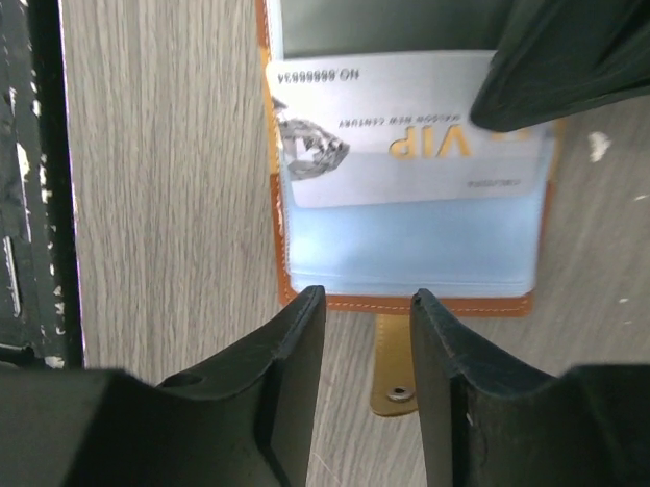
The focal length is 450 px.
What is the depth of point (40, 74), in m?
0.157
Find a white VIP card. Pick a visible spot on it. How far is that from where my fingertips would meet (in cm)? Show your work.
Where the fingertips would meet: at (364, 297), depth: about 14.9 cm
White VIP card: at (380, 141), depth: about 14.8 cm
Forward = object depth - fingertip depth = 14.8 - 14.9 = -0.1 cm
Right of the fingertips: about 0.5 cm
Down from the fingertips: about -5.1 cm
Total distance = sqrt(forward^2 + right^2 + down^2) = sqrt((-0.1)^2 + 0.5^2 + (-5.1)^2) = 5.1 cm
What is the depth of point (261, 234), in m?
0.178
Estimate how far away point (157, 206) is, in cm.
17.5
